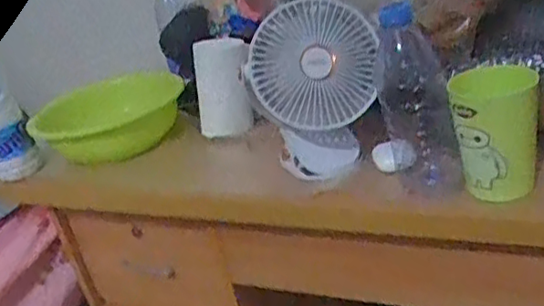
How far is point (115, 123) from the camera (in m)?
0.96
